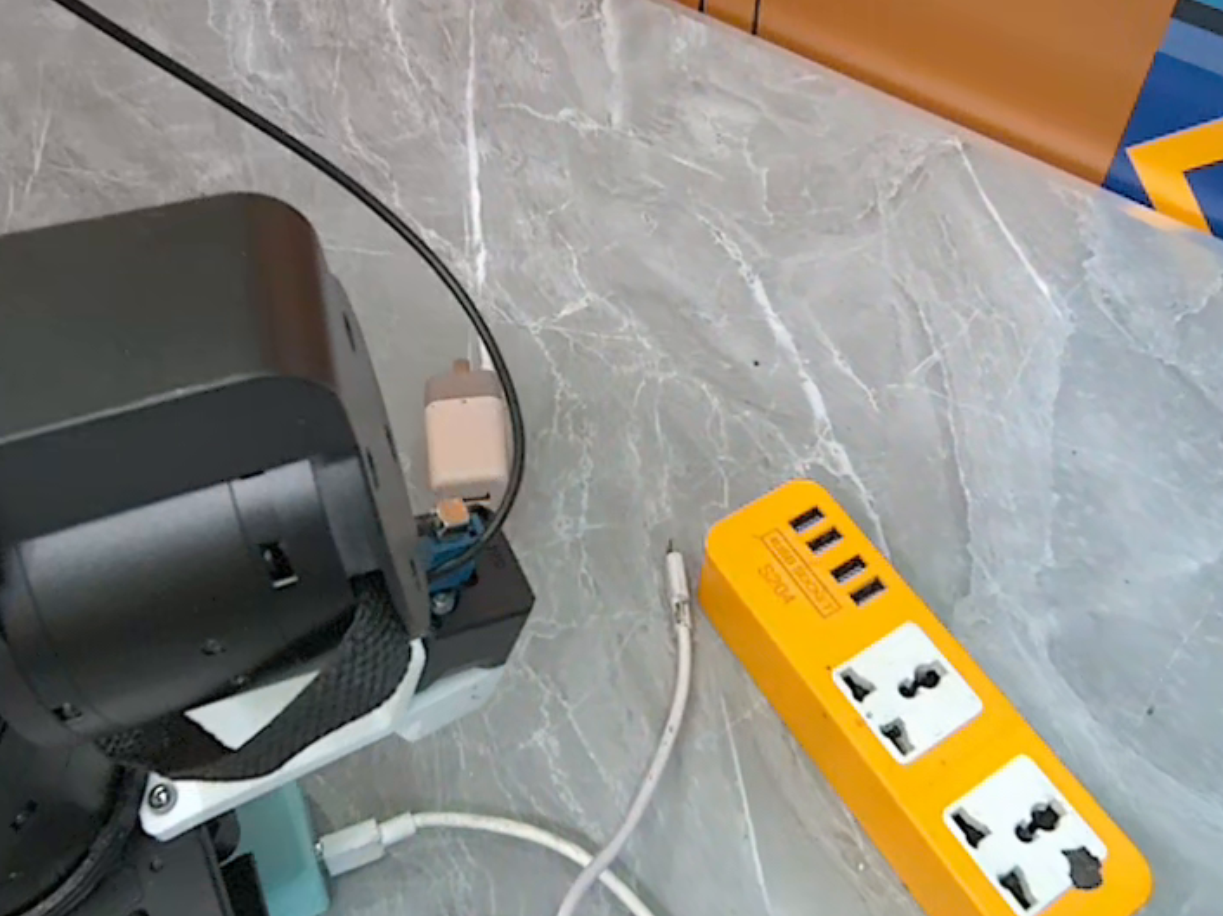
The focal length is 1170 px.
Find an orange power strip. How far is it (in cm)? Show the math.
Pixel: (1022, 866)
Edges: (840, 795), (980, 674)
Apparent size = sqrt((980 - 840)^2 + (795 - 674)^2) = 185 px
Actual size: about 5.5 cm
Depth = focal length * actual size / apparent size = 1170 * 5.5 / 185 = 34.8 cm
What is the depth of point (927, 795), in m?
0.334
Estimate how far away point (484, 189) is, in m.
0.533
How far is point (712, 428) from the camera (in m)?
0.453
